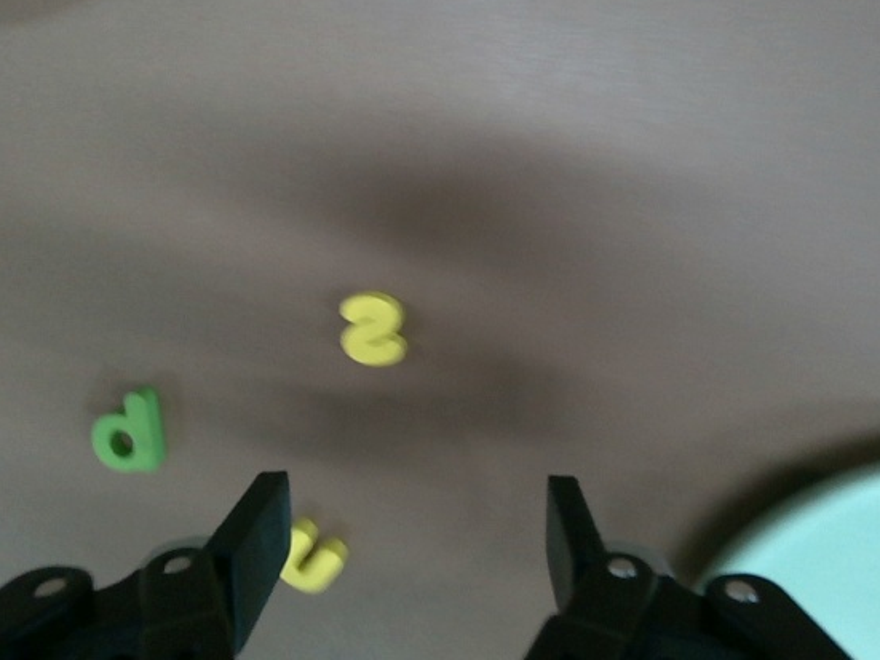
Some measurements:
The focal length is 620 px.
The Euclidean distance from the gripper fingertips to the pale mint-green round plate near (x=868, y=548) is 0.170 metres.
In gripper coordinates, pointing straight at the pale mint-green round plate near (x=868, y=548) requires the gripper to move down.
